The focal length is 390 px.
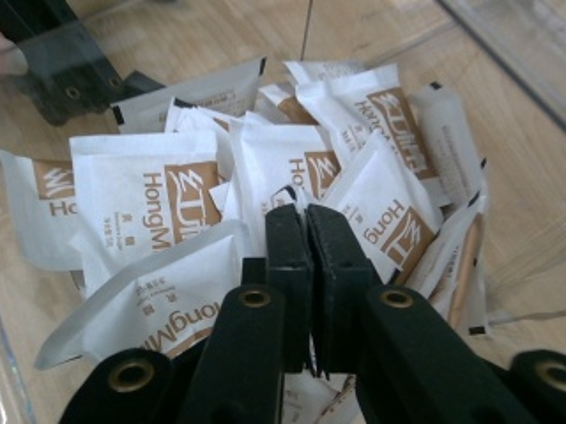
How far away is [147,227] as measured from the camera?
0.126m

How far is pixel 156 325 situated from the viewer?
110 mm

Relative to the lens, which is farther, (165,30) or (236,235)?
(165,30)

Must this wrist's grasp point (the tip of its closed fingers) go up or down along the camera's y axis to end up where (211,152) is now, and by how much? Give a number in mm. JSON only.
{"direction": "up", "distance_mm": 28}

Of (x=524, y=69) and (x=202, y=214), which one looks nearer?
(x=202, y=214)

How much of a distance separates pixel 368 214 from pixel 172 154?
0.241 ft

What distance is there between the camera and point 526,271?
0.651 feet

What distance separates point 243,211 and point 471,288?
0.262 ft

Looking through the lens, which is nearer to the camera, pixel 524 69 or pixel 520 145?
pixel 520 145

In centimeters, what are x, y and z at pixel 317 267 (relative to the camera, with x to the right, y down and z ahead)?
(0.7, 1.2, 8.5)

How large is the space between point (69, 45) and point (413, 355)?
0.161m

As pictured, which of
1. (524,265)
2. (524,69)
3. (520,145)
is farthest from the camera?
(524,69)

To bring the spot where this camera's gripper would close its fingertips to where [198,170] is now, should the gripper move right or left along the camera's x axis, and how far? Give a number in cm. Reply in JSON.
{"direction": "left", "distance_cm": 3.5}

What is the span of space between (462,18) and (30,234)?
27.8 cm

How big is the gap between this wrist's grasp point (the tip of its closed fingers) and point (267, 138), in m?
0.045

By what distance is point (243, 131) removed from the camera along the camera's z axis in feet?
0.452

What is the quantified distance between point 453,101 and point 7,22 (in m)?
0.173

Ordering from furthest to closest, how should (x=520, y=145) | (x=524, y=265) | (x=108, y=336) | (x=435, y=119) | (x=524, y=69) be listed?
(x=524, y=69), (x=520, y=145), (x=524, y=265), (x=435, y=119), (x=108, y=336)

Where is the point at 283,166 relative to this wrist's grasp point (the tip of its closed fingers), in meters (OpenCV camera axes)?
(-0.004, -0.023, 0.026)

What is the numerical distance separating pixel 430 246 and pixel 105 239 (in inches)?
4.43

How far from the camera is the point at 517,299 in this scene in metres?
0.193

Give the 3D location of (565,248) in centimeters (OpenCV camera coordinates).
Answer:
(14.6, 1.9, 20.4)

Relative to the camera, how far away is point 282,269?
0.254ft

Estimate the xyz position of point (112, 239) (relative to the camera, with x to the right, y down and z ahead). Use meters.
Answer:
(-0.055, 0.009, 0.122)

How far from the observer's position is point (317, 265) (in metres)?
0.085

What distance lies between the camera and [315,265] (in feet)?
0.284

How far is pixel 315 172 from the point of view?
0.143 m
